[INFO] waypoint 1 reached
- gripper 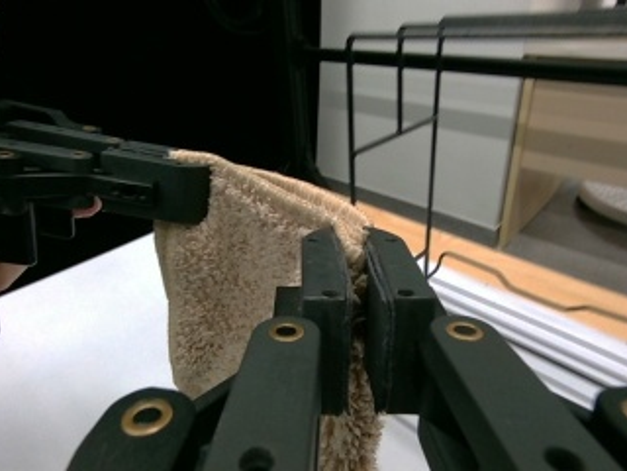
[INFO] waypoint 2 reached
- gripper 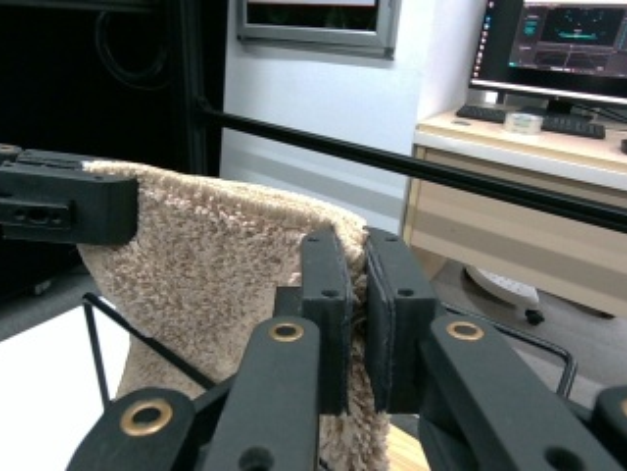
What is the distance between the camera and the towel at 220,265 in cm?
Approximately 14.5cm
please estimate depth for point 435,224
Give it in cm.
Approximately 141.5cm
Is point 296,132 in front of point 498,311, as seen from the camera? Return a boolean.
True
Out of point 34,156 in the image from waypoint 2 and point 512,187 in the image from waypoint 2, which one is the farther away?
Point 512,187 in the image from waypoint 2
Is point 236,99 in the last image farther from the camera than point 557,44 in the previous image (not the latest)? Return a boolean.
True
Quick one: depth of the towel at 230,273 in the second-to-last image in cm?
Approximately 16.8cm
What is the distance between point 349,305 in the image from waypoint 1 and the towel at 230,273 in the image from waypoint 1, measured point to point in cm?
Approximately 9.7cm
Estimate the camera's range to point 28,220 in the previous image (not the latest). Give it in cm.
Approximately 16.1cm
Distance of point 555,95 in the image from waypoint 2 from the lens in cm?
Approximately 142.0cm
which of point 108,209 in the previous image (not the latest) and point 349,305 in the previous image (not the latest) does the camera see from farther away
Point 108,209 in the previous image (not the latest)
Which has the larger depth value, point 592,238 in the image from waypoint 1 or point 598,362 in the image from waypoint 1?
Point 592,238 in the image from waypoint 1
